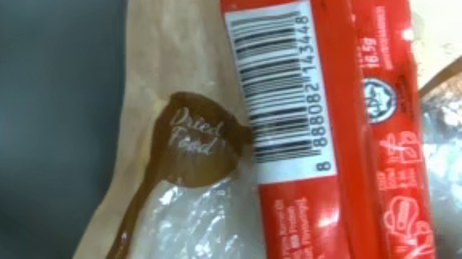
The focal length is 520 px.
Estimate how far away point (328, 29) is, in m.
0.09
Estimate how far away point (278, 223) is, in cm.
8.6
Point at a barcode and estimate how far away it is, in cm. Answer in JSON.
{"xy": [272, 34], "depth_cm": 8.6}
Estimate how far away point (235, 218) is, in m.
0.10
